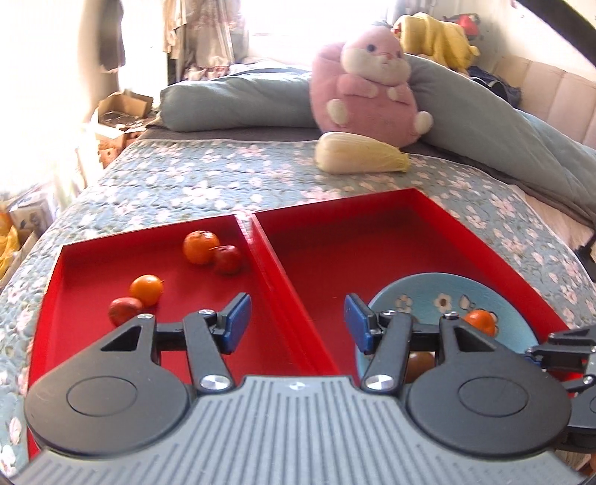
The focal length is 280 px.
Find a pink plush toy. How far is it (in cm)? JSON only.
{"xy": [369, 93], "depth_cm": 60.5}
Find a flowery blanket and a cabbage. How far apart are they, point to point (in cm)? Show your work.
Flowery blanket: pixel (186, 175), depth ≈ 48.7 cm
Cabbage: pixel (360, 154), depth ≈ 51.4 cm
Difference in the image plane ≈ 33.1 cm
Depth difference = 51.4 - 48.7 = 2.7 cm
Total distance = √(difference in the image plane² + depth difference²) = √(33.1² + 2.7²) = 33.2 cm
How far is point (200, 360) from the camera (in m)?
0.069
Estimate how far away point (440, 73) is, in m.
0.680
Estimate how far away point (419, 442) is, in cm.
4.0
